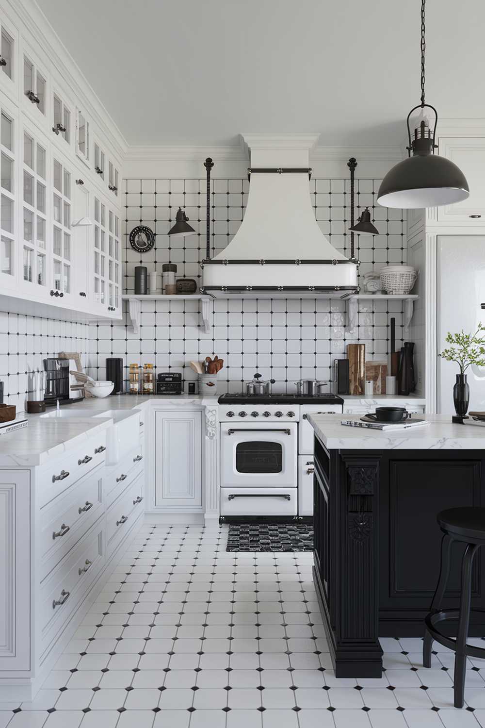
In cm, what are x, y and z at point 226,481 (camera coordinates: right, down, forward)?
(-12, 83, 402)

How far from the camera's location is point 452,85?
3465 millimetres

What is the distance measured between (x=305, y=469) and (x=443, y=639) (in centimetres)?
204

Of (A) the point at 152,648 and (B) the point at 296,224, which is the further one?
(B) the point at 296,224

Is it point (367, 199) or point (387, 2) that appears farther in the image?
point (367, 199)

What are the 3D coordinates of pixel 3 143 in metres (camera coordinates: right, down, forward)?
(-0.97, -0.89, 2.30)

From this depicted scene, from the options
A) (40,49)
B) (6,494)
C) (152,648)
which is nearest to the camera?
(6,494)

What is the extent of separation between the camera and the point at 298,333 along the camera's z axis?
4.61 m

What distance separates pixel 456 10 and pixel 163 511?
11.3 ft

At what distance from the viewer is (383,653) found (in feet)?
7.28

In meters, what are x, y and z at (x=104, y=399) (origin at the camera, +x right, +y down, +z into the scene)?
(-1.00, 0.26, 4.10)

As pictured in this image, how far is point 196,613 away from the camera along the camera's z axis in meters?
2.64

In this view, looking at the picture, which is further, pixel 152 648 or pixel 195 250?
pixel 195 250

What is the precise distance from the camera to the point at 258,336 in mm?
4621

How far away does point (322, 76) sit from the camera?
332 centimetres

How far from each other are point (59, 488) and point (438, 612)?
59.9 inches

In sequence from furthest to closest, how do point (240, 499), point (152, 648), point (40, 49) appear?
point (240, 499)
point (40, 49)
point (152, 648)

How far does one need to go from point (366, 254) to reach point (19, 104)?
9.60 ft

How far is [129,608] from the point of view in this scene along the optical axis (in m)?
2.70

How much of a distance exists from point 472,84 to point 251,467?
112 inches

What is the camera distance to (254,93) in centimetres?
354

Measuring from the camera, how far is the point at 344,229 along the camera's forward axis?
4.62m

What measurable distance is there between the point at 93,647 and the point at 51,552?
0.51 metres
